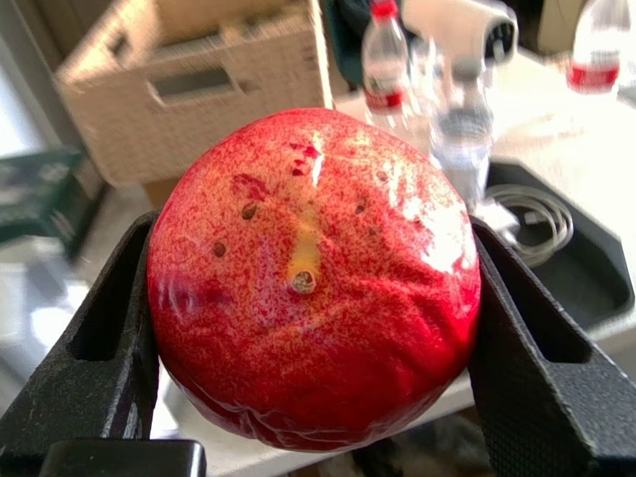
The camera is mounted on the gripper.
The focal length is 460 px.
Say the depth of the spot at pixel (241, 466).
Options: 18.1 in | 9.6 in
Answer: 18.1 in
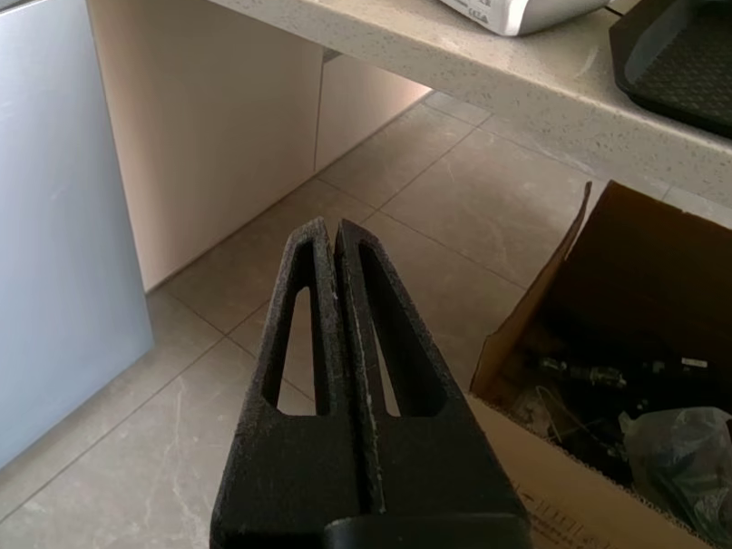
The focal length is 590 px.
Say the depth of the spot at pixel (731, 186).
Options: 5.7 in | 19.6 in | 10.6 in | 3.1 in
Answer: 19.6 in
